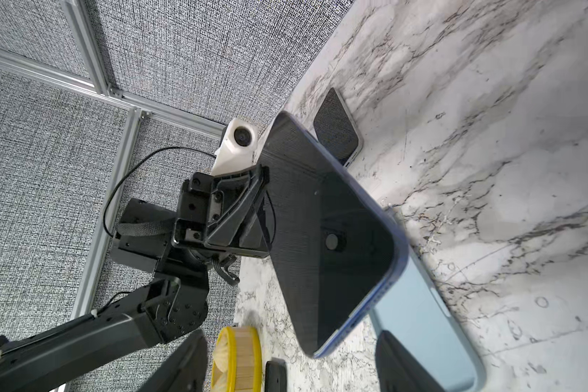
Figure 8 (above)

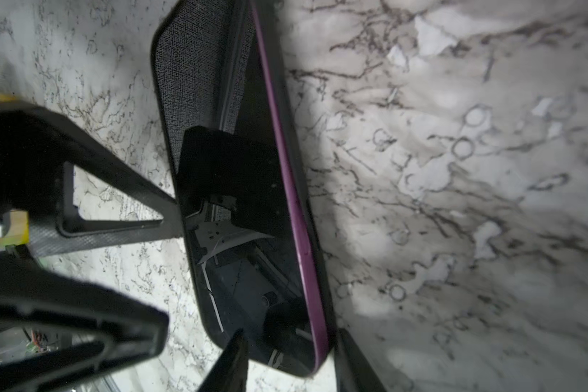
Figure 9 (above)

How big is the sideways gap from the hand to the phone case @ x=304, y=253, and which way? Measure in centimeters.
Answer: Right: 0.6 centimeters
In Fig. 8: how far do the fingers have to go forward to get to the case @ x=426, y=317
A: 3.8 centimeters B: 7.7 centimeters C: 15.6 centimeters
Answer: B
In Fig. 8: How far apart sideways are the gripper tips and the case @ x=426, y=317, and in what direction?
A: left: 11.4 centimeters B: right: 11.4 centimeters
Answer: B
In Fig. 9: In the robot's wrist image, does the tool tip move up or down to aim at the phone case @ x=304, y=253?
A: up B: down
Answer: A
